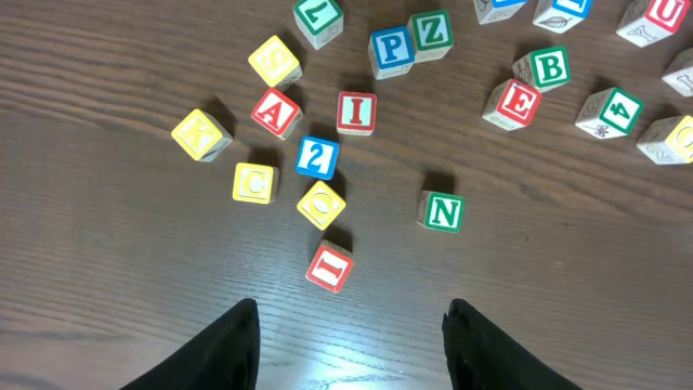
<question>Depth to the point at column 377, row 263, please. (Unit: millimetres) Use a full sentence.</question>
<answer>The point at column 377, row 263 appears at a camera distance of 315 mm.</answer>
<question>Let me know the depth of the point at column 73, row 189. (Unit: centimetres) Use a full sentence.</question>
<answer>The point at column 73, row 189 sits 30.4 cm from the camera.</answer>
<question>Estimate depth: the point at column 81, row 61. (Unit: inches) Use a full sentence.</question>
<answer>The estimated depth of the point at column 81, row 61 from the camera is 11.8 in.</answer>
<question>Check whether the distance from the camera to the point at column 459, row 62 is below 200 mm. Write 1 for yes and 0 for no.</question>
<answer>0</answer>
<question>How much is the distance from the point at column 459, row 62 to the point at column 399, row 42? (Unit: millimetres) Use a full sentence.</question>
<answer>Measured point to point, the point at column 459, row 62 and the point at column 399, row 42 are 66 mm apart.</answer>
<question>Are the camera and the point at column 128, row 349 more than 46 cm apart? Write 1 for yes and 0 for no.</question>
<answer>0</answer>
